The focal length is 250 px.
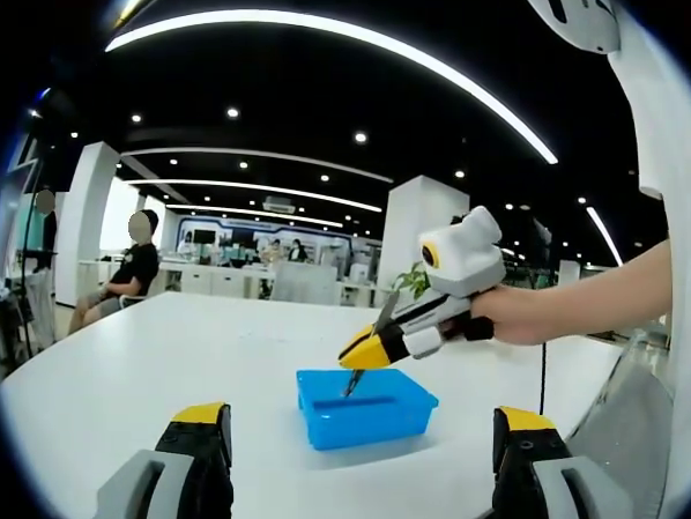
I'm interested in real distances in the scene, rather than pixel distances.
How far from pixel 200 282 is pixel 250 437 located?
2.64 metres

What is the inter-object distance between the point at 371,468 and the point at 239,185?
16.958 ft

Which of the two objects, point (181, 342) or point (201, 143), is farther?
point (201, 143)

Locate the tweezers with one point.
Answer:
[355,379]

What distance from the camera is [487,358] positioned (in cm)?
59.0

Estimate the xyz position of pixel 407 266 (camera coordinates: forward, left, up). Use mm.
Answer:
(3241, -838, -88)

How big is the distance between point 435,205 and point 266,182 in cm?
330.0

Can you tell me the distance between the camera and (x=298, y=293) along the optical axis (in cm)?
181.4

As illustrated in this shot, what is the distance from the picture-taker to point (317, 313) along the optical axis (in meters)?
0.99

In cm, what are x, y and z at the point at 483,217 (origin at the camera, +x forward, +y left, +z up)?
(18.8, -12.0, 4.0)

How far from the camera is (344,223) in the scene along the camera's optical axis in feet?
16.63

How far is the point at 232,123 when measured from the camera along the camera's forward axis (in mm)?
2665

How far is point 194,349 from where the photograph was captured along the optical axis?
42.4cm

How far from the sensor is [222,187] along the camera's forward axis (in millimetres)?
4777

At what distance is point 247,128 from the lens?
283.8cm

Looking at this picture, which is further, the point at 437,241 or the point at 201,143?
the point at 201,143

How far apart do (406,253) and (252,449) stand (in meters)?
3.29

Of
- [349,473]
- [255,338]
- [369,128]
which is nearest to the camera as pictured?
[349,473]
